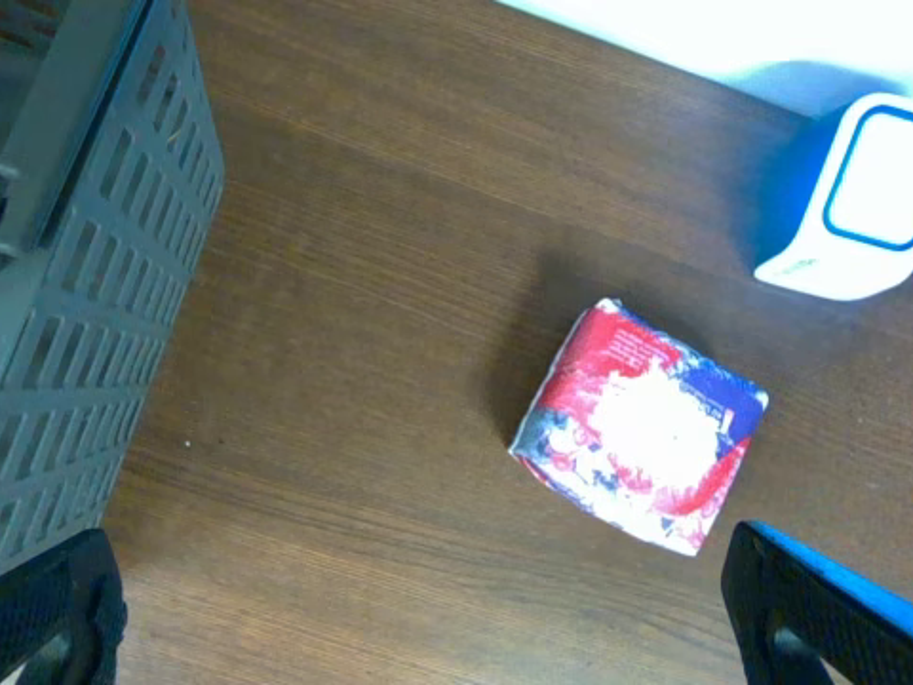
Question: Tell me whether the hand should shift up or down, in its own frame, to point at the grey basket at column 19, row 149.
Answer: up

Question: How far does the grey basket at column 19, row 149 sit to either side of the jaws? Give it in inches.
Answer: 4.4 inches left

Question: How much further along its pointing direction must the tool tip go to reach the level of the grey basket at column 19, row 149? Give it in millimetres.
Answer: 103 millimetres

